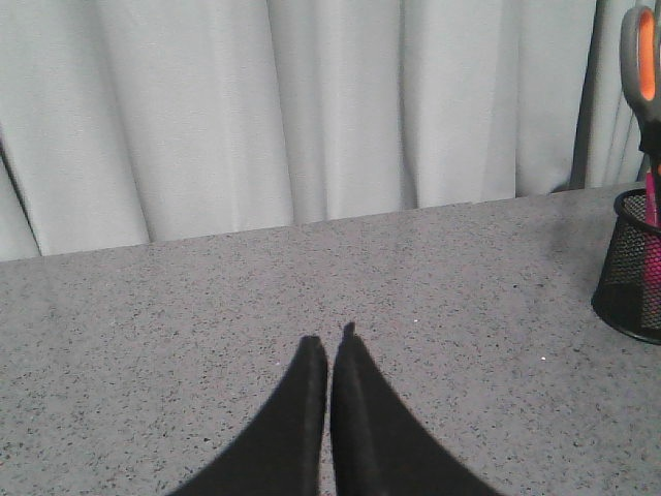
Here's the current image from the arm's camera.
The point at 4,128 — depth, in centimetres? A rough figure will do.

46 centimetres.

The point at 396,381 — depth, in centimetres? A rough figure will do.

37 centimetres.

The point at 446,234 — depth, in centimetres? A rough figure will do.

56 centimetres.

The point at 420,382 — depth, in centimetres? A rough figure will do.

37 centimetres.

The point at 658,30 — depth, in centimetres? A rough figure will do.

36 centimetres.

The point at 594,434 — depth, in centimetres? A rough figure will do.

33 centimetres.

